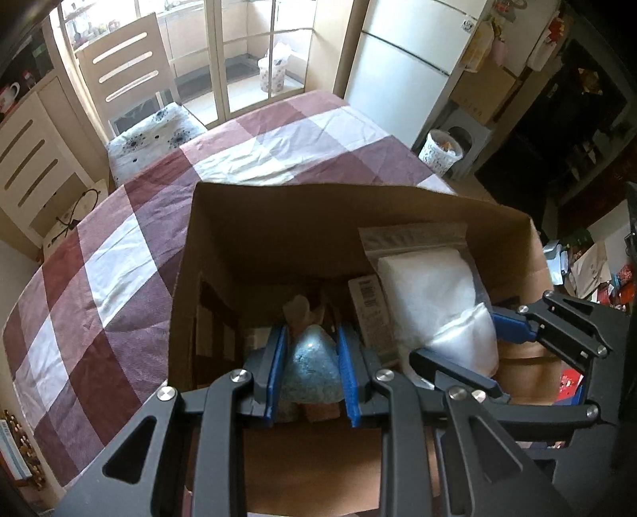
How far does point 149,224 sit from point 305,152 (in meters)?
0.236

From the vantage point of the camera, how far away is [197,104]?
136.8 centimetres

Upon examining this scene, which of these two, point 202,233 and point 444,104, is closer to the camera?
point 202,233

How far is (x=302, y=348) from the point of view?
0.110 metres

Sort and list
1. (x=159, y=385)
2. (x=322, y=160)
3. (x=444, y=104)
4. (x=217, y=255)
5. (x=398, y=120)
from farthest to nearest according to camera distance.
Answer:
(x=398, y=120) > (x=444, y=104) > (x=322, y=160) > (x=159, y=385) > (x=217, y=255)

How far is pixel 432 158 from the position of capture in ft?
3.777

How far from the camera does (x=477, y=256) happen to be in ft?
0.592

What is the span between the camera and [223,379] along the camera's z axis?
76 millimetres

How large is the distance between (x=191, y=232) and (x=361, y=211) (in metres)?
0.083

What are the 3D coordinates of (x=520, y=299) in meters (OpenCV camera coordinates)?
(0.165, 0.024, 0.141)

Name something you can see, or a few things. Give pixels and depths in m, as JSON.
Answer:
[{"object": "bluish packet", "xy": [313, 366], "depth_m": 0.103}, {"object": "box", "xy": [279, 223], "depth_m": 0.126}]

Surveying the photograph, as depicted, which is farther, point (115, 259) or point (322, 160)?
point (322, 160)

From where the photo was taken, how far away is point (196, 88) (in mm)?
1314

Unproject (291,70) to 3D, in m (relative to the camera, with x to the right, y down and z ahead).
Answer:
(-0.186, -1.697, 1.590)

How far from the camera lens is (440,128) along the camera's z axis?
1246mm

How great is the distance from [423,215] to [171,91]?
1.239 metres

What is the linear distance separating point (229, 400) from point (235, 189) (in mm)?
85

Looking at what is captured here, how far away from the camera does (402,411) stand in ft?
0.200
